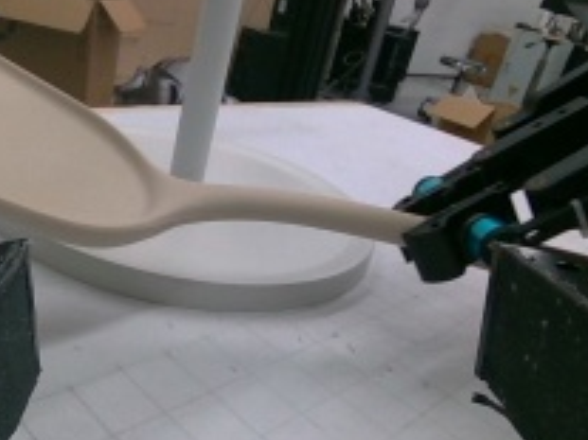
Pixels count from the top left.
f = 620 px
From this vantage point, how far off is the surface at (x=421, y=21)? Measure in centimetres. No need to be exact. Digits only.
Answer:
406
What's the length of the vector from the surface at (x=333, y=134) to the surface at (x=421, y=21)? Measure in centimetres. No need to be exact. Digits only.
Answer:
375
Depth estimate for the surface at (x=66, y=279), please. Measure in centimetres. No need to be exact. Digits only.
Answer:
24
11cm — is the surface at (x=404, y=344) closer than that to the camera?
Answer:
No
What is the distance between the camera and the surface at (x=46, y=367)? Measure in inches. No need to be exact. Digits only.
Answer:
7
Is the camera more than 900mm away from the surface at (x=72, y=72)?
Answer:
Yes
